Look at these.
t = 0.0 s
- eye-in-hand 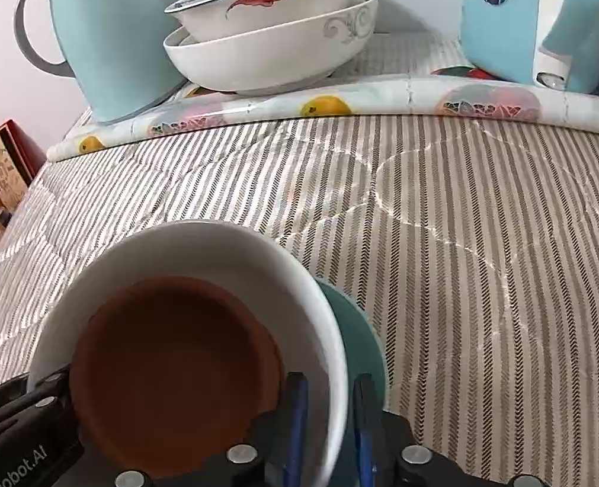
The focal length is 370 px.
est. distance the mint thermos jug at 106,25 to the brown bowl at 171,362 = 344 mm
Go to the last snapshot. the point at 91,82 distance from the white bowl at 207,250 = 329 mm
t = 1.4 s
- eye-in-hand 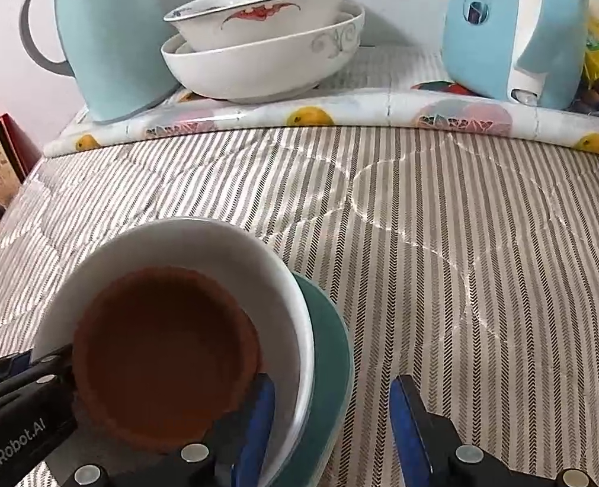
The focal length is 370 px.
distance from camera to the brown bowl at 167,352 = 133 mm
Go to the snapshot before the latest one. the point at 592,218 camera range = 176 mm
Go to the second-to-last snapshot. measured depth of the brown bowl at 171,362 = 121 mm
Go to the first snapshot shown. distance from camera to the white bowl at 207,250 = 132 mm
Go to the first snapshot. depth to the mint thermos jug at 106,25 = 280 mm
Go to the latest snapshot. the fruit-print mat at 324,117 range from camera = 282 mm
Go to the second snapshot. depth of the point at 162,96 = 380 mm
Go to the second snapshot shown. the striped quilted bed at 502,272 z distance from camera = 191 mm
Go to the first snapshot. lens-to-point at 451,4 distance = 328 mm
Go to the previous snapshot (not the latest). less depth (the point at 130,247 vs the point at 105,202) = the point at 130,247
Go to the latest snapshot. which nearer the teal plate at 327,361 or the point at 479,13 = the teal plate at 327,361
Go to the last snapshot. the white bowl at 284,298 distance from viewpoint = 125 mm
